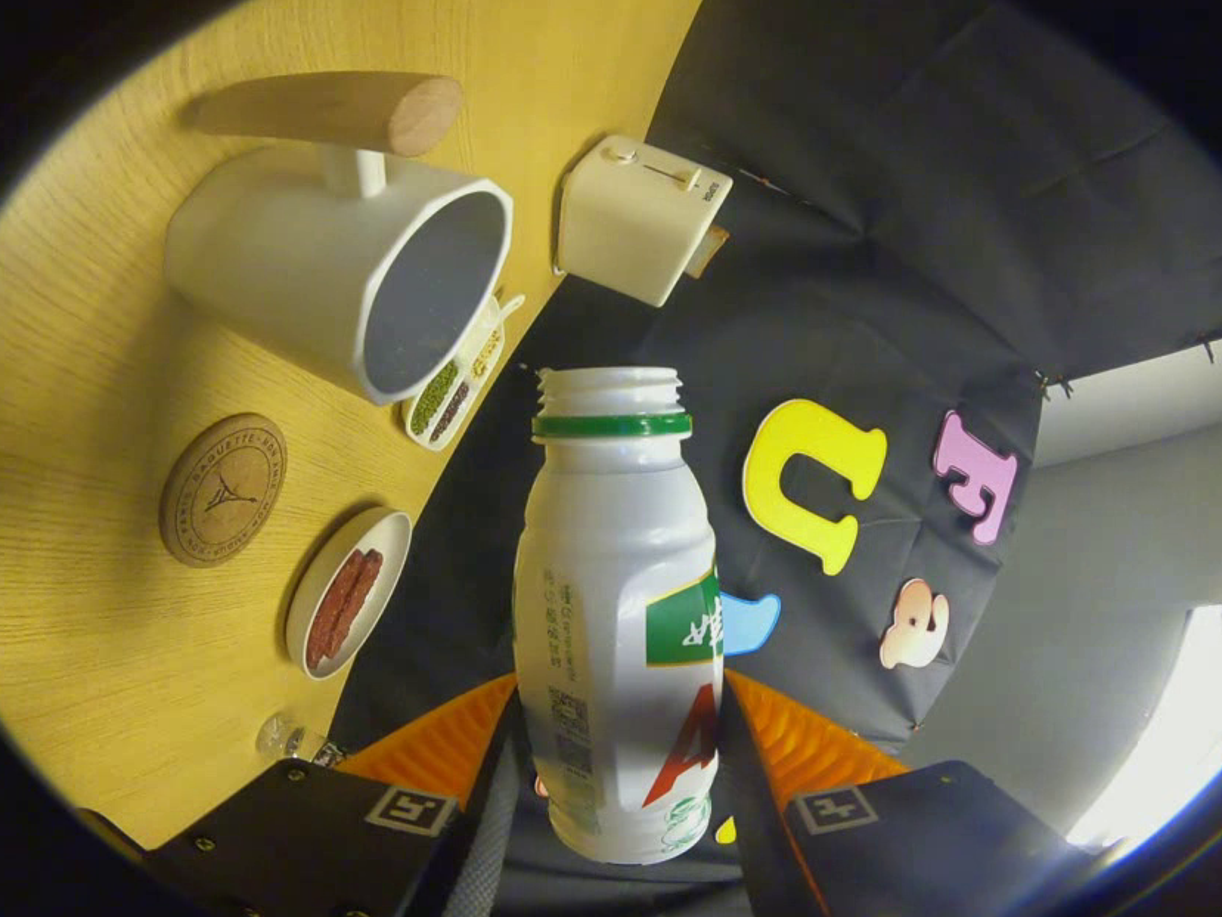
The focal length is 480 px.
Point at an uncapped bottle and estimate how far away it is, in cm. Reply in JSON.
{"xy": [616, 632], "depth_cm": 9.6}
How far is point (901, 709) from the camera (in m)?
0.936
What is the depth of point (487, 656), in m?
0.757
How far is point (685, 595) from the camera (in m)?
0.102
